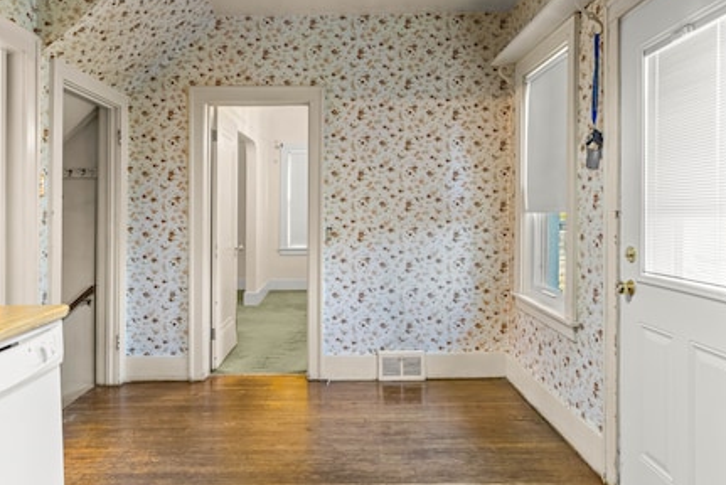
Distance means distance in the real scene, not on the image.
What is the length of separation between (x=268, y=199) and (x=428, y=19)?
4607 millimetres

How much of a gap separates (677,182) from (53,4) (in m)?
3.04

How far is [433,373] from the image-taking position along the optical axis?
3963 millimetres

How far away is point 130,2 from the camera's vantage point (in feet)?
9.50

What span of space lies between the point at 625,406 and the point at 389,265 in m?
1.85

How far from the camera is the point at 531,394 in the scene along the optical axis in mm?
3479

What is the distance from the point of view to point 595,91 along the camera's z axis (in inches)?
99.0

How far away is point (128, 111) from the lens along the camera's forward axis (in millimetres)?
3695

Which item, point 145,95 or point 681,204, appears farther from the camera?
point 145,95

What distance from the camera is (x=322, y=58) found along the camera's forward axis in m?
3.75

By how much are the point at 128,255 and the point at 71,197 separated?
0.57m

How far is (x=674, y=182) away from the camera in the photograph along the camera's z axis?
2.01 meters

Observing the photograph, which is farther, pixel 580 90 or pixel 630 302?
pixel 580 90

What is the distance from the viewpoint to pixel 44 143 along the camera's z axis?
9.04 ft

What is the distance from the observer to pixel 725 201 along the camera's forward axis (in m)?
1.76

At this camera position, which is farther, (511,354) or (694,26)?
(511,354)

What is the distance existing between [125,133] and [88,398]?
5.77 feet

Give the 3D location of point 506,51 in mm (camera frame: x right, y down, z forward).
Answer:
(920, -1237, 3433)

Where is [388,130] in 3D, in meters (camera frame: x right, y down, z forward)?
(0.18, -0.80, 3.80)

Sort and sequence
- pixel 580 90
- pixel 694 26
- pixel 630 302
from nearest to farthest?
pixel 694 26
pixel 630 302
pixel 580 90

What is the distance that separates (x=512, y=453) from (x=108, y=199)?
295cm

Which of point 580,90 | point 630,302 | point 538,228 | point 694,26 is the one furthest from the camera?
point 538,228

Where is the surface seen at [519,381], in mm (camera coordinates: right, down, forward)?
(1034, 912, 3702)
